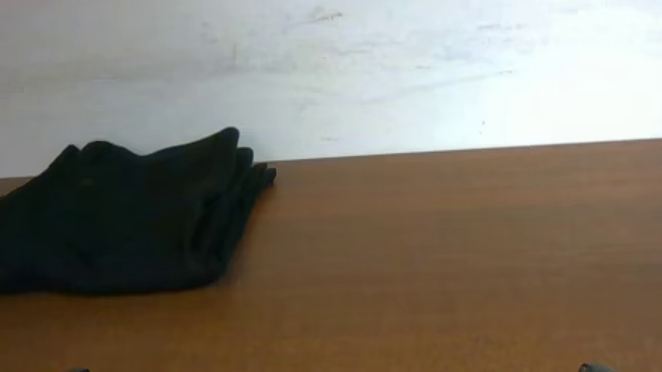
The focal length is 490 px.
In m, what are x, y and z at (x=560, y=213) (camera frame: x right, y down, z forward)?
(0.222, 0.027, 0.464)

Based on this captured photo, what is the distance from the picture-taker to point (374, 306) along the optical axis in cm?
37.0

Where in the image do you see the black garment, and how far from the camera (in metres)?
[98, 222], 0.471 metres

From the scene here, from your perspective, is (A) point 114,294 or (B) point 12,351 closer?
(B) point 12,351

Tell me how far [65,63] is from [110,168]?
0.153m

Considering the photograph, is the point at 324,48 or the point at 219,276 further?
the point at 324,48

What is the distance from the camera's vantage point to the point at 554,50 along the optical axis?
0.563m

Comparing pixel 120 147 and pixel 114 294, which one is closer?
pixel 114 294

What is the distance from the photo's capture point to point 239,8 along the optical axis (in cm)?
56.3

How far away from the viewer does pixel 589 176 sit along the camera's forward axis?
1.733 ft

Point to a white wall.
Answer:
(382, 39)

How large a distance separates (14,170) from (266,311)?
1.644 ft

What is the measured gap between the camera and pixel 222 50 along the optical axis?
0.585m

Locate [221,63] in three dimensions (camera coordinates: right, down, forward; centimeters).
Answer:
(-13.0, -14.4, 59.2)

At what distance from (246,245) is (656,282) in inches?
13.67

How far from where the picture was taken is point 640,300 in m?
0.348

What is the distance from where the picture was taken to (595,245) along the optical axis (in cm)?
41.4

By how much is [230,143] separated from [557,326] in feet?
1.323

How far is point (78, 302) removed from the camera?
41.0cm
